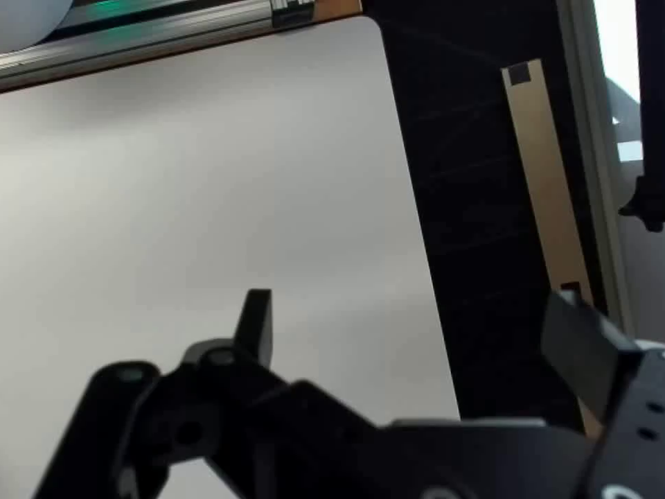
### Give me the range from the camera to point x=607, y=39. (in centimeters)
Point x=607, y=39 sits about 123.5 cm away.

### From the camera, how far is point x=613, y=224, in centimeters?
138.3 cm.

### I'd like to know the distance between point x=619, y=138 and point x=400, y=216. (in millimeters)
Approximately 1046 mm.

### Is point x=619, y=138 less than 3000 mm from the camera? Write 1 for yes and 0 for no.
1

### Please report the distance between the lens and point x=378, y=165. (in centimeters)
50.2 cm.

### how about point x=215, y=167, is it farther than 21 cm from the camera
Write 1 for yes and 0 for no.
1

